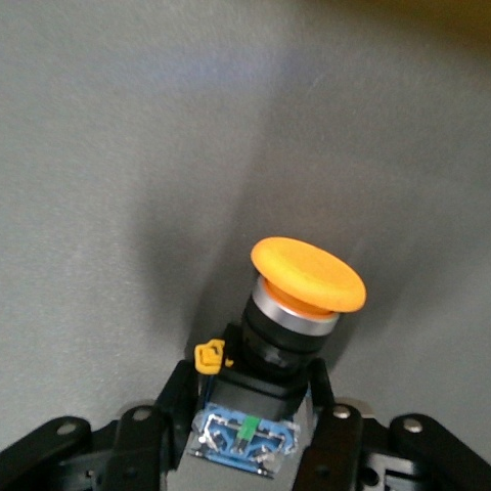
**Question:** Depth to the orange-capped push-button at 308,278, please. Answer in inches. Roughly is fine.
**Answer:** The orange-capped push-button at 308,278 sits about 5 in away.

